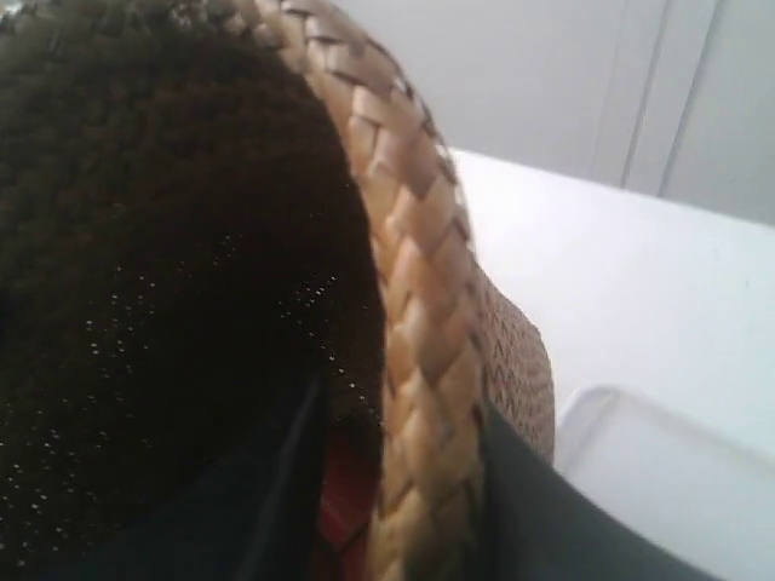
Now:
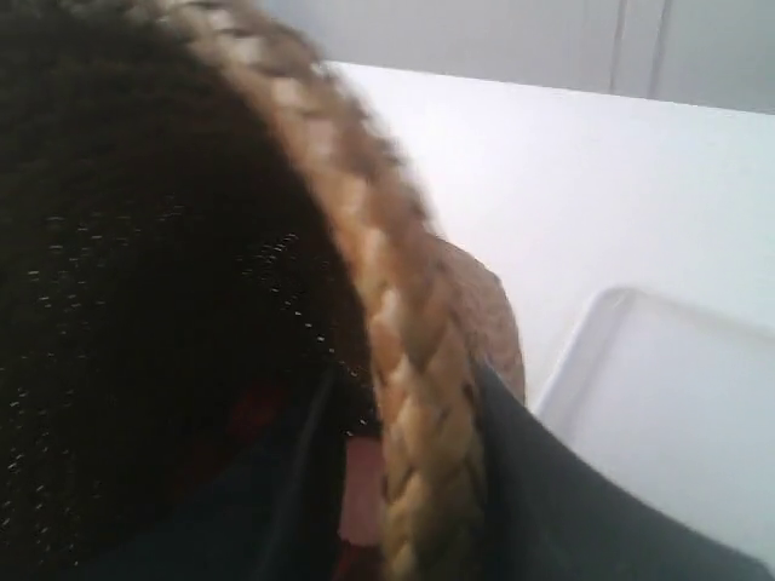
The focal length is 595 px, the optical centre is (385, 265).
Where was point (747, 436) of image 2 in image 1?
[762, 500]
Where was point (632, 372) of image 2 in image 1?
[637, 424]
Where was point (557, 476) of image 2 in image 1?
on the gripper
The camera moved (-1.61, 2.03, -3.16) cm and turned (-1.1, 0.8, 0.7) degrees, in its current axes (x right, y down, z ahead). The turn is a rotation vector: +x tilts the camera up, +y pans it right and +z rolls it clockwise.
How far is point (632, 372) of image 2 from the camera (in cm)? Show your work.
Same point in image 1: (637, 424)
Lens distortion: small
Corrected for the turn = (637, 424) rotated by (1.1, -0.8, -0.7) degrees = (628, 408)
Shift in y = 408 − 372 = 36 px
Pixels from centre = 408 − 265 = 143 px
Depth = (focal length × move down − pixels from centre × move ahead) ÷ shift = (595 × 2.03 − 143 × (-3.16)) ÷ 36 = (1207.85 − (-451.88)) ÷ 36 = 1659.73 ÷ 36 = 46.1 cm
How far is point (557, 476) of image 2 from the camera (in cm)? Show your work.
Same point in image 1: it moves with the camera, so can't triangulate
Depth by eye ≈ 7.4 cm
